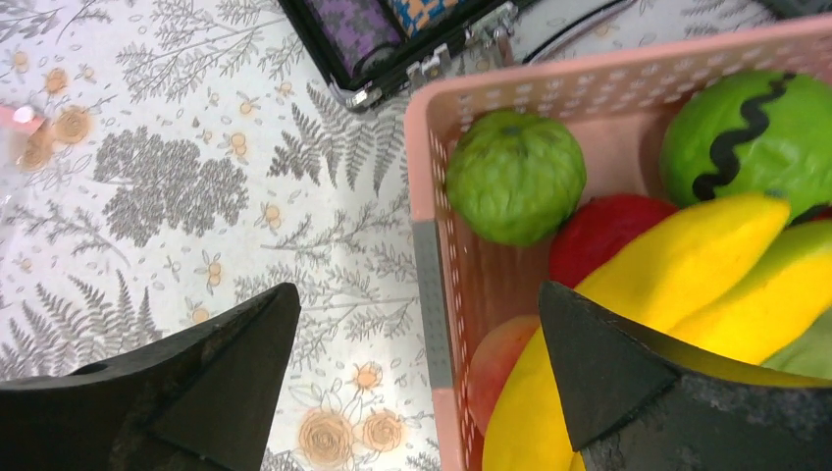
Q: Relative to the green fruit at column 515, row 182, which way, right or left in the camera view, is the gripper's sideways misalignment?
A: left
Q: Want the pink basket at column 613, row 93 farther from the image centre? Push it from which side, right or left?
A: left
